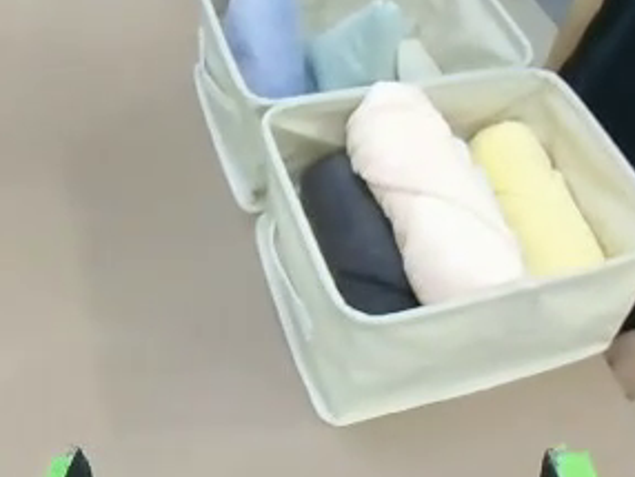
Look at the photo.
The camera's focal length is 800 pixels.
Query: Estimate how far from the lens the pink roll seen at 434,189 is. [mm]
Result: 606
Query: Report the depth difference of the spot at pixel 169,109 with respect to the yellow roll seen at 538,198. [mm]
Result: 135
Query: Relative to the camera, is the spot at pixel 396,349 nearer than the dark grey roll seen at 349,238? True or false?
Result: true
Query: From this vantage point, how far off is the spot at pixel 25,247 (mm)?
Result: 704
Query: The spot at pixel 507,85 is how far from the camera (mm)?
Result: 700
